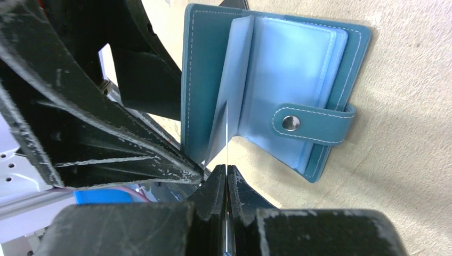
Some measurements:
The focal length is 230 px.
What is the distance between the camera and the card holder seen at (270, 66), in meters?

0.161 m

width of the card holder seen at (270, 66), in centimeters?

9.8 cm

